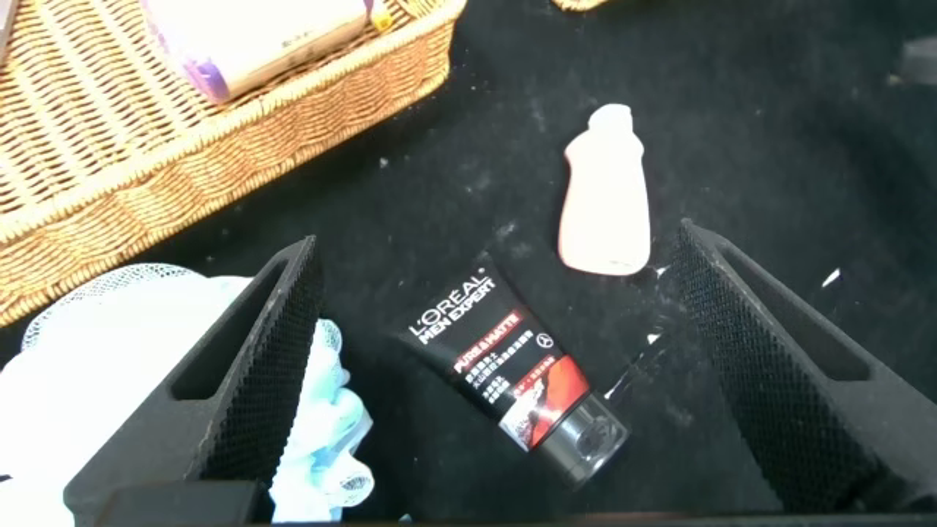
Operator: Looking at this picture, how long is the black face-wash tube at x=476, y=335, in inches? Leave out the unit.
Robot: 4.8
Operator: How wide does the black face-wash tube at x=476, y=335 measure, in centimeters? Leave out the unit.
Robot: 5.0
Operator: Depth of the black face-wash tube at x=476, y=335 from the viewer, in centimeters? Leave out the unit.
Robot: 25.4
